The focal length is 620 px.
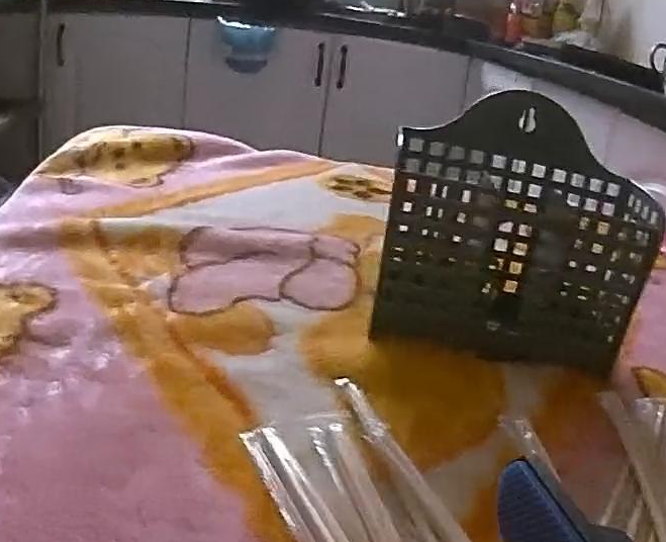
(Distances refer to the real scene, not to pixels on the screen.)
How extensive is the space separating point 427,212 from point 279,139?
4.922 feet

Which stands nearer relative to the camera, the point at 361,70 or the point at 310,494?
the point at 310,494

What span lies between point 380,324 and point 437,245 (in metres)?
0.06

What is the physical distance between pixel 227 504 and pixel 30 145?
1.72 metres

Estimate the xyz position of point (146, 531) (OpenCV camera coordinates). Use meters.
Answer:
(-0.071, 0.103, 0.222)

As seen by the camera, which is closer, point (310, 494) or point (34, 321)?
point (310, 494)

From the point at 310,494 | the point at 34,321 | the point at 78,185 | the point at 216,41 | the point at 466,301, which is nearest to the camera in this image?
the point at 310,494

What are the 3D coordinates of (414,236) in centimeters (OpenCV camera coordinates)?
(5.0, -2.1, 37.4)

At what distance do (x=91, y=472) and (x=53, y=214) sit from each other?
0.31m

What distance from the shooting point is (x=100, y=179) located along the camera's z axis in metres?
0.59

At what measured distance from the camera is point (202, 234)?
0.49 m

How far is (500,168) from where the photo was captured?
42.3cm

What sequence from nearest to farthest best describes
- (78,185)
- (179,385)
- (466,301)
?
1. (179,385)
2. (466,301)
3. (78,185)

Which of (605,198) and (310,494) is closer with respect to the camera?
(310,494)

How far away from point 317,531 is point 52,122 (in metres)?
1.77

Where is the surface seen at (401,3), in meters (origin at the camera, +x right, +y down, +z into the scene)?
(0.279, -0.987, 2.164)

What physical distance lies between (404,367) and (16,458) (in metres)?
0.22

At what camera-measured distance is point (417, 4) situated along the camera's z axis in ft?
6.92

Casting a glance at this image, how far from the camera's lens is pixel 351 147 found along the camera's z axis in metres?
1.85

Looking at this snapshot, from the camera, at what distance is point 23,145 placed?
165.4 centimetres

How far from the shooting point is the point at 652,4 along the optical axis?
66.20 inches

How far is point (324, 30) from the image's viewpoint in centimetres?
169.2

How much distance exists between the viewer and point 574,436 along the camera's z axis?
0.33 m
